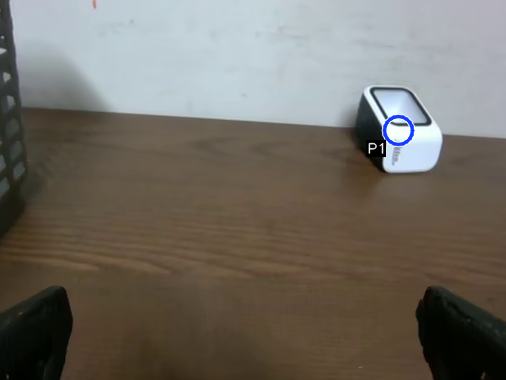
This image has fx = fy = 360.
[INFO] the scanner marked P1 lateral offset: Right by 20.7 centimetres.
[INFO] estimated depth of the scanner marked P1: 47.4 centimetres.
